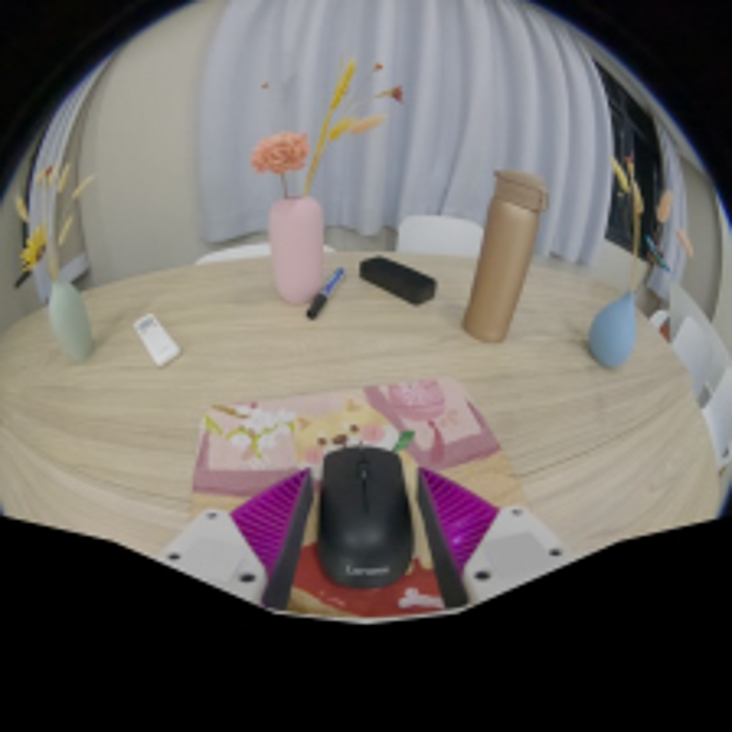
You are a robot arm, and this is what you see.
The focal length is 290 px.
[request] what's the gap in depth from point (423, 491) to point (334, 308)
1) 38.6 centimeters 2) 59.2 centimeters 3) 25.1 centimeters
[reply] 3)
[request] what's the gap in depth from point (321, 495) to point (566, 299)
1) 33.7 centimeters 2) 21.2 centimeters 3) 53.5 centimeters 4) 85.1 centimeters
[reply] 1)
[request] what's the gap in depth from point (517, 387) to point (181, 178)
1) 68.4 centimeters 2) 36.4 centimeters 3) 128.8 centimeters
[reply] 2)
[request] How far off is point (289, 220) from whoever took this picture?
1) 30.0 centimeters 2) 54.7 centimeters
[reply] 1)
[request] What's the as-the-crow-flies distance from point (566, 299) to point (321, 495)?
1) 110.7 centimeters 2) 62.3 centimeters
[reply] 2)
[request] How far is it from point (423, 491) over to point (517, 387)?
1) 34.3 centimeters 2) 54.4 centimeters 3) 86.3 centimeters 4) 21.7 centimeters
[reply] 4)
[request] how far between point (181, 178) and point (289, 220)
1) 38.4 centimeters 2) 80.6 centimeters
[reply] 2)
